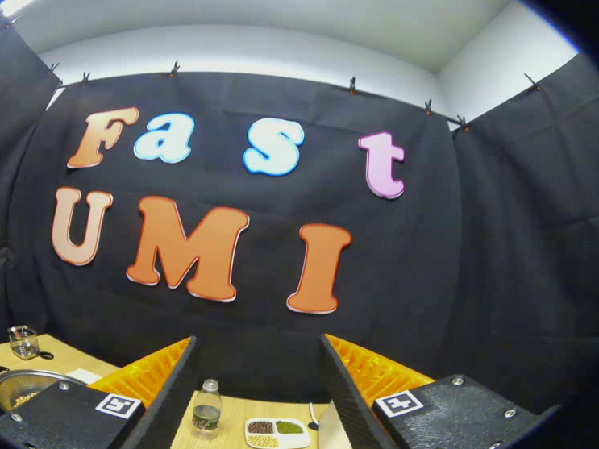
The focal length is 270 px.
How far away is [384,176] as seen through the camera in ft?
2.896

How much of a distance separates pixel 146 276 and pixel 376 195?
819mm

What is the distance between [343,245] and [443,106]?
81.48 inches

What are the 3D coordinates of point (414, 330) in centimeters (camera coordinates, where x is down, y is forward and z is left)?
(42.4, 80.2, -43.4)

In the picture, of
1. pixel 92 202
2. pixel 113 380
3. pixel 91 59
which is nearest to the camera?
pixel 113 380

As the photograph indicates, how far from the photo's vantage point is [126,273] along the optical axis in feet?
2.199

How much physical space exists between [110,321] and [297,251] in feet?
2.249

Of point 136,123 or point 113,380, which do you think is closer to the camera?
point 113,380

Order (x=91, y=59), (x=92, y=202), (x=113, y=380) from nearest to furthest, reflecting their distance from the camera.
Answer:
(x=113, y=380) → (x=92, y=202) → (x=91, y=59)

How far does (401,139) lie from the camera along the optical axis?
94.2 centimetres

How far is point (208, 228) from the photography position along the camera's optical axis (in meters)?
0.743

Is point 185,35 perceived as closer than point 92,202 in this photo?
No

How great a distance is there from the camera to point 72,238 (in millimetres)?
648

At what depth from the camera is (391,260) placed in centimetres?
84.1

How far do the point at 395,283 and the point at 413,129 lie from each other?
28.09 inches

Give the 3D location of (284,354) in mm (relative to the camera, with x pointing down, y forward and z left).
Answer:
(471, 733, 34)

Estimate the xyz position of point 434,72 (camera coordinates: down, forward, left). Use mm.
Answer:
(-1715, 1922, -1452)

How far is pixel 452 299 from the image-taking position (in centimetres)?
84.8

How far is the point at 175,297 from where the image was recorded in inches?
27.32

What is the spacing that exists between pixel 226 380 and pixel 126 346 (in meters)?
0.362

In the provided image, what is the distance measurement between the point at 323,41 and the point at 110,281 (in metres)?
2.302

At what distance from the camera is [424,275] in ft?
2.798

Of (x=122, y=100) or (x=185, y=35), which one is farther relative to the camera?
(x=185, y=35)
